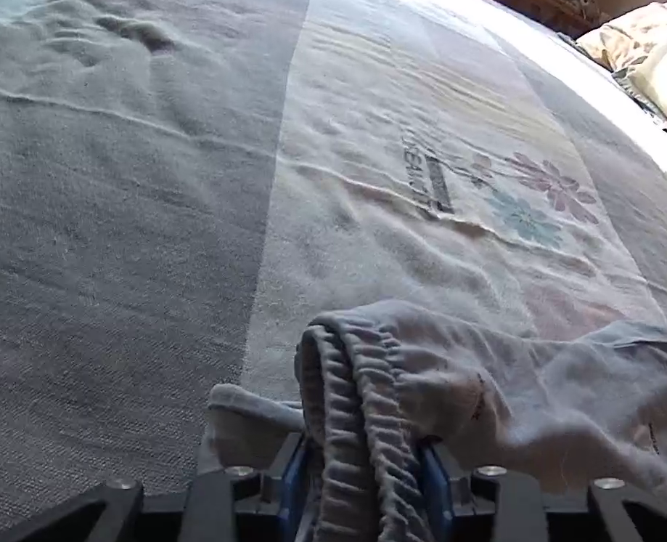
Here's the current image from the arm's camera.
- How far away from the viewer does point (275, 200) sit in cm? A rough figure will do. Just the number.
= 30
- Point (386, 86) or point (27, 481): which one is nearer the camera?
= point (27, 481)
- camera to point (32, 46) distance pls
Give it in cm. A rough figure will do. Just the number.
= 33
